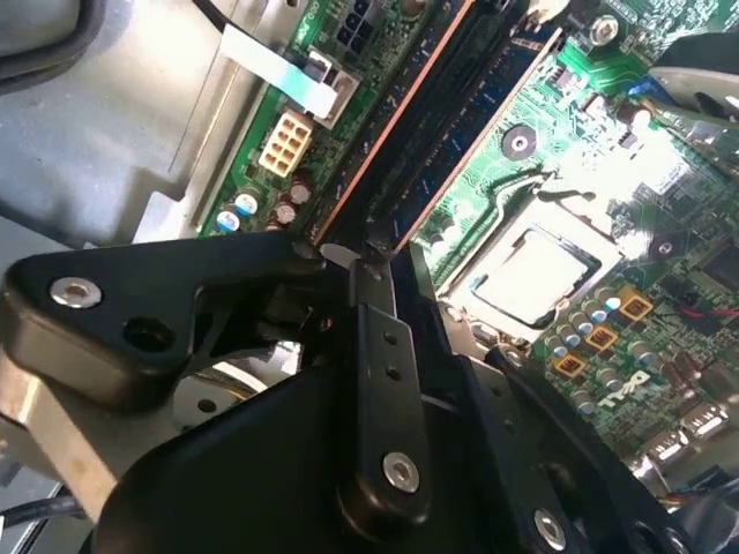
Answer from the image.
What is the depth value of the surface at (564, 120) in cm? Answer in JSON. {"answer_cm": 15.1}
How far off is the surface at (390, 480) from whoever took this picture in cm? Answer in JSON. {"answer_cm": 6.1}
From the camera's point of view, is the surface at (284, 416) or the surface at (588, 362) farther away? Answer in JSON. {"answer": "surface at (588, 362)"}
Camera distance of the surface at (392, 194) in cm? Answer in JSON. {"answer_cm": 15.9}
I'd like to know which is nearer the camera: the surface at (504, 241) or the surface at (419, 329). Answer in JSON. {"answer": "surface at (419, 329)"}
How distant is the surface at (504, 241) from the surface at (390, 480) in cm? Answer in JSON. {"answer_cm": 12.5}
